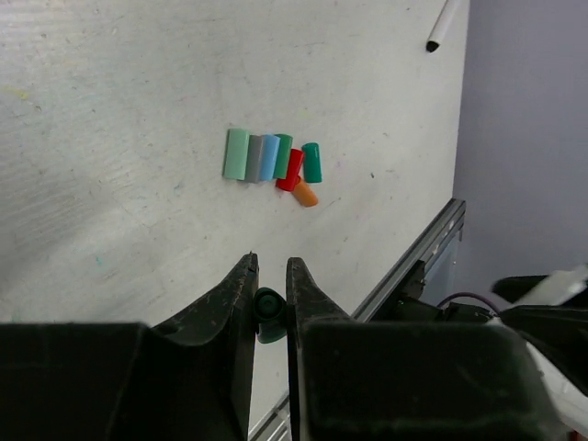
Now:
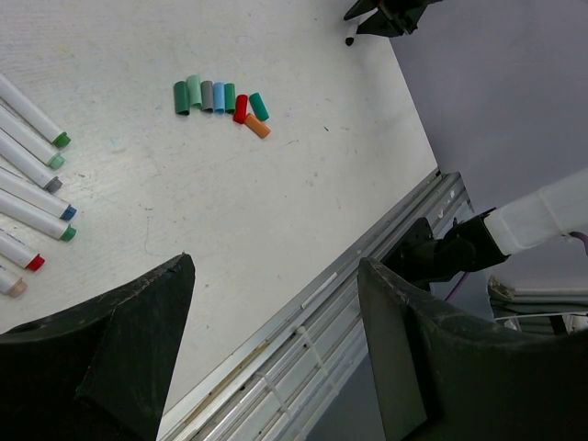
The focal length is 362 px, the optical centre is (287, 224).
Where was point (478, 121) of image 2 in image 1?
[513, 165]
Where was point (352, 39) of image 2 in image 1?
[436, 45]
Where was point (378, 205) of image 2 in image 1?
[391, 257]
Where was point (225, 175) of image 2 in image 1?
hidden
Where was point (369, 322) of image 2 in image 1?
on the gripper
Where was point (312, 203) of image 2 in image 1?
[333, 275]
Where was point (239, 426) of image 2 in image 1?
out of view
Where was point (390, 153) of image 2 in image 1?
[420, 193]
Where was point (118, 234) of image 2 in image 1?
hidden
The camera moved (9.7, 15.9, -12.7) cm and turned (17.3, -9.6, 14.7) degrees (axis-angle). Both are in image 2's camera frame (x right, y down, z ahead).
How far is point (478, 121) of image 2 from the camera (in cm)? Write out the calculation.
Same point in image 1: (513, 165)
Lens distortion: small
With the camera's turn undone = (513, 165) rotated by (-17.3, 9.6, -14.7) degrees = (588, 204)
Disparity in x = 588 - 478 = 110 px
Pixels from centre = 588 - 287 = 301 px
Depth = (focal length · move right - pixels from centre · move ahead) / disparity = (362 · 9.7 - 301 · (-12.7)) / 110 = (3511.4 - (-3822.7)) / 110 = 7334.1 / 110 = 66.7 cm
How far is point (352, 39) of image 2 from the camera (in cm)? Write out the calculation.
Same point in image 1: (436, 45)
Lens distortion: small
With the camera's turn undone = (436, 45) rotated by (-17.3, 9.6, -14.7) degrees = (454, 121)
Disparity in x = 454 - 352 = 102 px
Pixels from centre = 454 - 287 = 167 px
Depth = (focal length · move right - pixels from centre · move ahead) / disparity = (362 · 9.7 - 167 · (-12.7)) / 102 = (3511.4 - (-2120.9)) / 102 = 5632.3 / 102 = 55.2 cm
